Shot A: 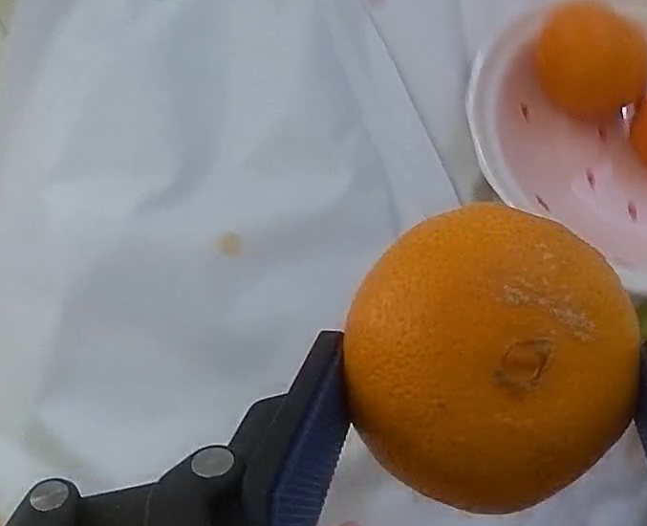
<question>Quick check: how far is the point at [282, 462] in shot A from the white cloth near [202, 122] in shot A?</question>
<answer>0.225 metres</answer>
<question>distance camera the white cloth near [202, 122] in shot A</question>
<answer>0.282 metres</answer>
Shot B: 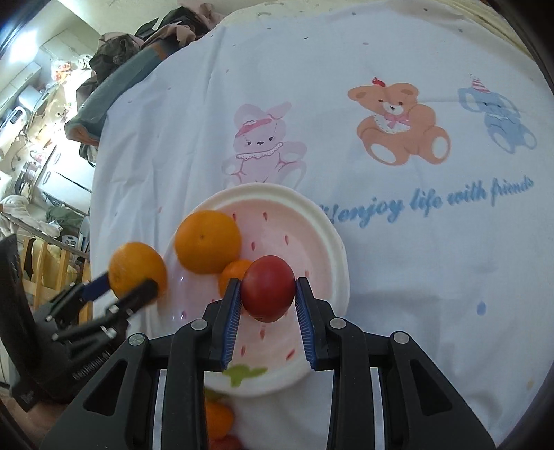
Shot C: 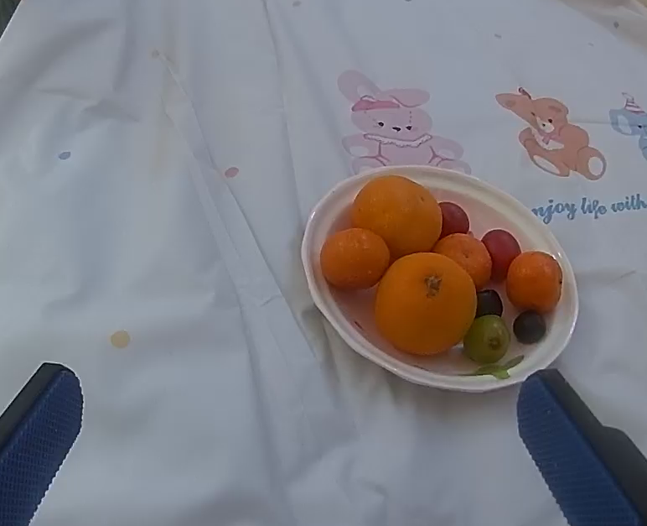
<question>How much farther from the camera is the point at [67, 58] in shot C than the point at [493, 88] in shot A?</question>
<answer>0.119 metres</answer>
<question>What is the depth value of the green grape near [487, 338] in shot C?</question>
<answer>0.305 metres</answer>
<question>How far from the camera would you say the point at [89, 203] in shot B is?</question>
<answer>1.738 metres</answer>
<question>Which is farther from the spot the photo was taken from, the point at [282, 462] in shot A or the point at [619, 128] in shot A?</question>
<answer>the point at [619, 128] in shot A</answer>
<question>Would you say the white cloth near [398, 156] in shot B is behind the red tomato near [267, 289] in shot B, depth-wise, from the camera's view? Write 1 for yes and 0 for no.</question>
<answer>1</answer>
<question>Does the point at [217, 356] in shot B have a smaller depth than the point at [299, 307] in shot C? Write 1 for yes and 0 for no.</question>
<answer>1</answer>
